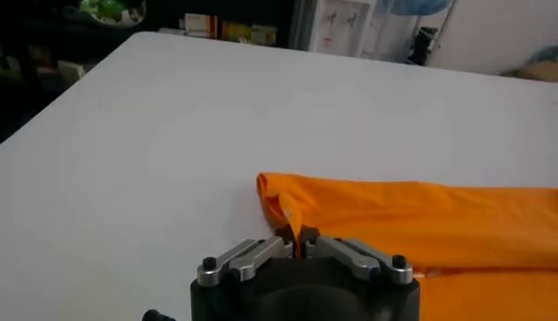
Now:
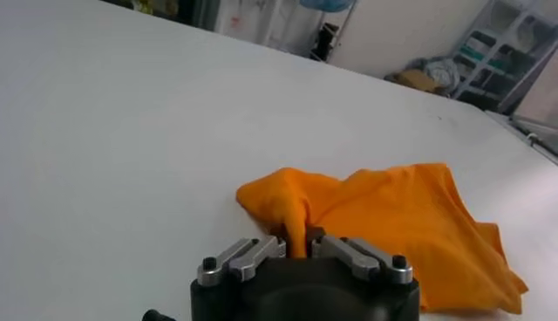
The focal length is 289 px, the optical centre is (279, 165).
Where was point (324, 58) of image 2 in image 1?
[421, 63]
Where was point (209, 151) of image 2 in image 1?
[309, 147]
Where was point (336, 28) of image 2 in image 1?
[435, 30]
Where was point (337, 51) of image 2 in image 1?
[437, 54]
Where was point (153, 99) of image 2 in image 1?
[263, 109]
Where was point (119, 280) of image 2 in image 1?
[248, 233]
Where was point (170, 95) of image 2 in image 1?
[276, 106]
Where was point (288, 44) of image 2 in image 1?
[381, 53]
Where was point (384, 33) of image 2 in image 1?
[495, 26]
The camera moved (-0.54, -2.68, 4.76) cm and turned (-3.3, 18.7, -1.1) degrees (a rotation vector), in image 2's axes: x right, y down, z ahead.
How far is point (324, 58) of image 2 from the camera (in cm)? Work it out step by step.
In image 1: (421, 63)
Lens distortion: small
Without the rotation = (421, 63) rotated by (3.3, -18.7, 1.1) degrees = (320, 56)
Disparity in x = 320 - 324 = -4 px, too small to triangulate
Estimated depth ≈ 182.9 cm
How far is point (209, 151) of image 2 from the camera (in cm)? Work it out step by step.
In image 1: (309, 147)
Lens distortion: small
Without the rotation = (309, 147) rotated by (3.3, -18.7, 1.1) degrees = (214, 129)
Disparity in y = 129 - 151 = -22 px
Pixels from centre = 129 - 165 = -36 px
Depth = (focal length · move down - pixels from centre · move ahead) / disparity = (289 · (-2.68) - (-36) · 4.76) / (-22) = (-774.52 - (-171.36)) / (-22) = -603.16 / (-22) = 27.4 cm
